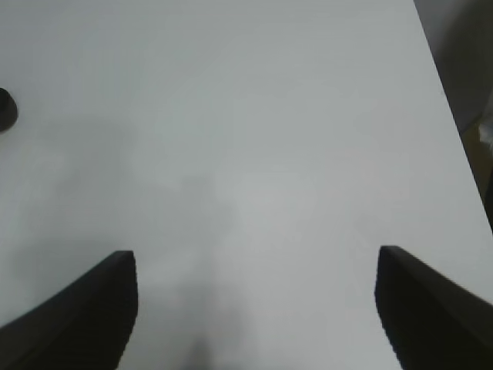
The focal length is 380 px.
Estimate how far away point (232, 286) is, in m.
0.348
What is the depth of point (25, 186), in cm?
38.9
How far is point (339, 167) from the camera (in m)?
0.406
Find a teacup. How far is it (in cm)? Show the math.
Pixel: (4, 108)
Opposite edges: (9, 93), (9, 129)
Size in pixels = 129 - 93 = 36 px
Actual size: about 3.7 cm
Distance = focal length * actual size / size in pixels = 380 * 3.7 / 36 = 39.1 cm
